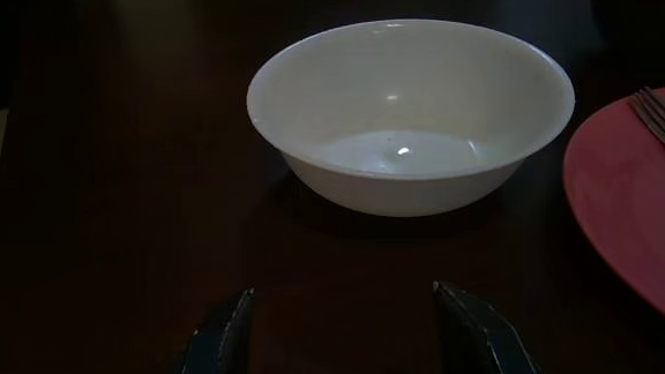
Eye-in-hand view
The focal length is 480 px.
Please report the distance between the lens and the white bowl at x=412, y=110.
About 11.0 in.
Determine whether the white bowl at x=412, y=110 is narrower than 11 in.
yes
